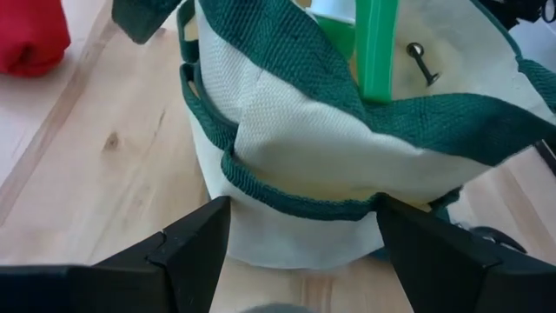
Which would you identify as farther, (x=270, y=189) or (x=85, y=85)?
(x=85, y=85)

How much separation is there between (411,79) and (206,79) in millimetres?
108

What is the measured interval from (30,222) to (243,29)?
0.571ft

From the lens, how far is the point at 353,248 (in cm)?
13.0

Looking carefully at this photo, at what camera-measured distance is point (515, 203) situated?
0.895 ft

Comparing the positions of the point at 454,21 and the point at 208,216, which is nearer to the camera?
the point at 208,216

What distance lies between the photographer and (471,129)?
76 mm

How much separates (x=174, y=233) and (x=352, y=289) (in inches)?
5.88

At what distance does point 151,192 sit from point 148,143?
0.137 feet

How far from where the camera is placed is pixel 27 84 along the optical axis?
210 mm

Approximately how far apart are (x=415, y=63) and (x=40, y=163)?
0.233 m

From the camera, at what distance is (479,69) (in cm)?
12.8

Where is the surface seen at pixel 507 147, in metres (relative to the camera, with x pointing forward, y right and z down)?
(0.084, 0.068, -0.004)

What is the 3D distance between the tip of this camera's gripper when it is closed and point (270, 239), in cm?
2.3

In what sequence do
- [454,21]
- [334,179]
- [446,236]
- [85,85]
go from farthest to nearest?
1. [85,85]
2. [454,21]
3. [334,179]
4. [446,236]

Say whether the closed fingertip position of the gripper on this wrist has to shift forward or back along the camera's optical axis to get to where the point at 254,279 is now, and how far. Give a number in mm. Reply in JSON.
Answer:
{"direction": "forward", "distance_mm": 63}

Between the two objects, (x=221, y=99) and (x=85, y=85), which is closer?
(x=221, y=99)

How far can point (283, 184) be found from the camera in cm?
9.7

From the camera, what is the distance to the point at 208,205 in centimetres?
9.5

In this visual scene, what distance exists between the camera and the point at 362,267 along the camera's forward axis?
195 millimetres

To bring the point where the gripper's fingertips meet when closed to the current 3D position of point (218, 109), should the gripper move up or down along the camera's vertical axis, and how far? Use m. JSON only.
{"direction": "up", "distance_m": 0.034}

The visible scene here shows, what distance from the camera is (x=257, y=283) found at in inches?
6.77

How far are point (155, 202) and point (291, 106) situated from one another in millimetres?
145

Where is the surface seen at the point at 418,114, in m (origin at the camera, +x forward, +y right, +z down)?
(0.078, 0.038, -0.012)

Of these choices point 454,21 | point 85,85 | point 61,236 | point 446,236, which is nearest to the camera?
point 446,236

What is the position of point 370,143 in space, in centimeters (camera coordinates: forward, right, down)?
(7.9, 2.5, -0.4)

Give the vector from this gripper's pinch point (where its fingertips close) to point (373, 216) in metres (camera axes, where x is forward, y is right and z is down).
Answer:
(0.000, 0.026, 0.003)
